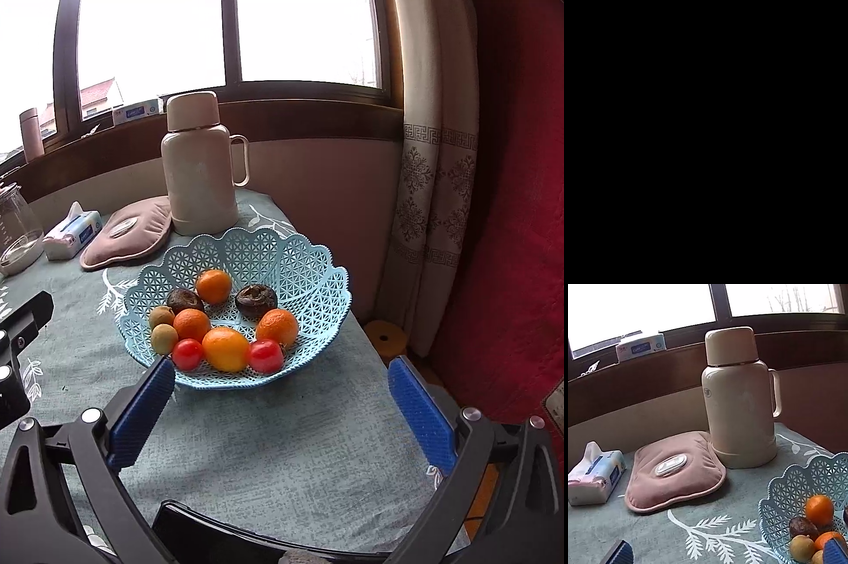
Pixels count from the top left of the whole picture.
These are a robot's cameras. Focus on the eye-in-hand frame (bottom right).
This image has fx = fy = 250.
### Is distance camera to the tissue pack seen at x=593, y=475 smaller than 820 mm?
yes

### Tell me the distance from the camera to the cream thermos seen at x=741, y=401.
417 mm

### How far is the spot at pixel x=618, y=394 from me, looking through this camera?
621 mm

### As seen in the photo, which lies farther from the camera: the spot at pixel x=738, y=310 or the spot at pixel x=634, y=532?
the spot at pixel x=738, y=310

